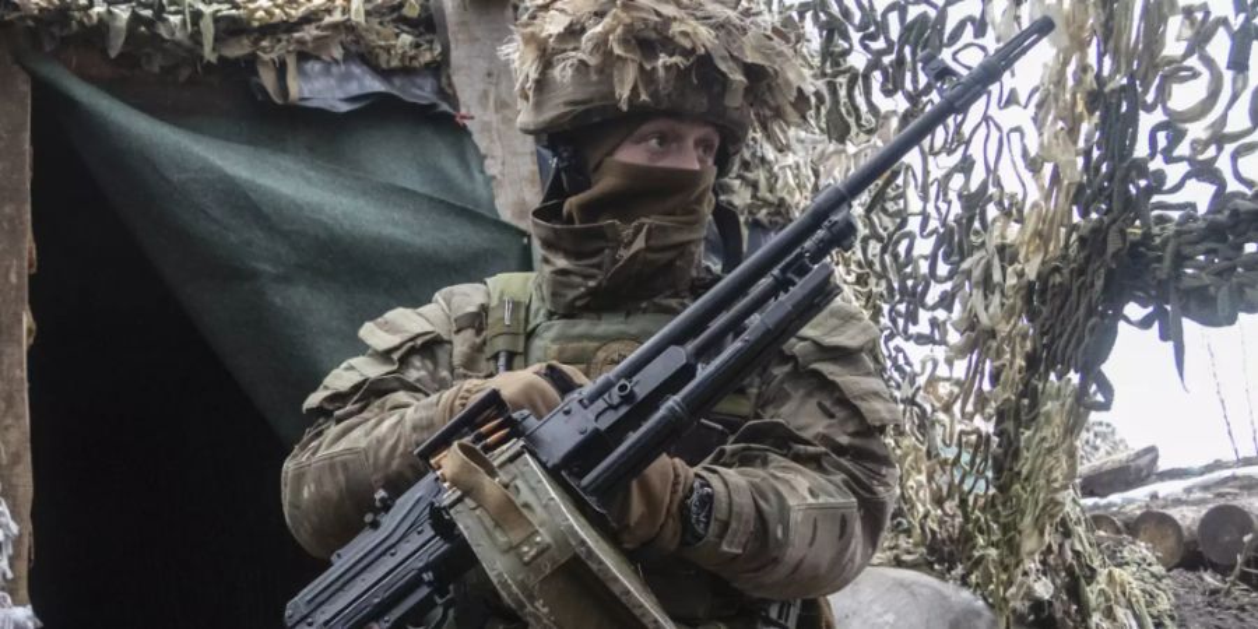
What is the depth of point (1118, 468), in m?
5.906
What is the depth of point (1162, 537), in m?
5.117
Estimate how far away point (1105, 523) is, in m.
5.367
